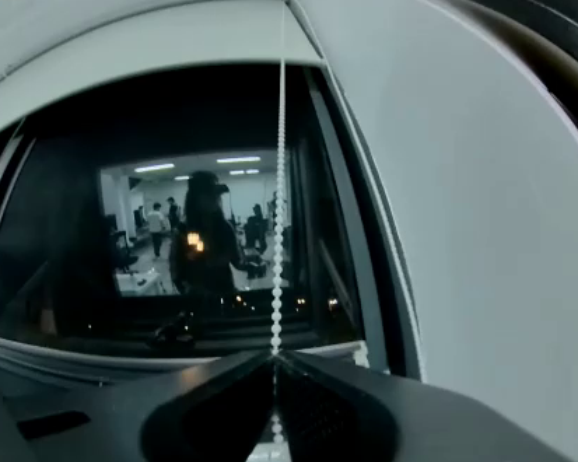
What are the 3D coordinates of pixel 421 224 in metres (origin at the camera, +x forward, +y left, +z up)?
(0.255, -0.174, 0.010)

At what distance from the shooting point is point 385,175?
0.329 m

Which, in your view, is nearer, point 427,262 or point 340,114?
point 427,262

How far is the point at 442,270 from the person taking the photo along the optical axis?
22.0 centimetres

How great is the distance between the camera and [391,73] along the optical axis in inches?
11.05

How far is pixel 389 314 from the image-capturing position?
26.9 cm

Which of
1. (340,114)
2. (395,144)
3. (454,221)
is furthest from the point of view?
(340,114)

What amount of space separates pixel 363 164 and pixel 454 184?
166 millimetres

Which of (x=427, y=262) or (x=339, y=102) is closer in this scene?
(x=427, y=262)

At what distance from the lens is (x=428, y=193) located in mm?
243

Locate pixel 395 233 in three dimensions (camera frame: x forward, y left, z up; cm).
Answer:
(30.0, -15.9, -0.2)

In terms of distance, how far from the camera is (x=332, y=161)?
0.375m

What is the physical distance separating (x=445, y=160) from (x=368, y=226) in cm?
14.6

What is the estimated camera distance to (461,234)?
196mm

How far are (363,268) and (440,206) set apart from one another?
13.4 cm

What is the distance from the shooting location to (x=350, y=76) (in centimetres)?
40.5

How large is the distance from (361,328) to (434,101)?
1.019 ft

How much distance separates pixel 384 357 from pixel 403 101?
364mm

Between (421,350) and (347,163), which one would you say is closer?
(421,350)

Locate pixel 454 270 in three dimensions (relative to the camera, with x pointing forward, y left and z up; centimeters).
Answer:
(20.4, -18.6, -4.1)

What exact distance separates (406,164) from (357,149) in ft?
0.355

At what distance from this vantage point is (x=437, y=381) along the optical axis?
19.7 centimetres

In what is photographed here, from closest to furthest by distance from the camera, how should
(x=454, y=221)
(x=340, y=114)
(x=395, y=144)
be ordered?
(x=454, y=221)
(x=395, y=144)
(x=340, y=114)
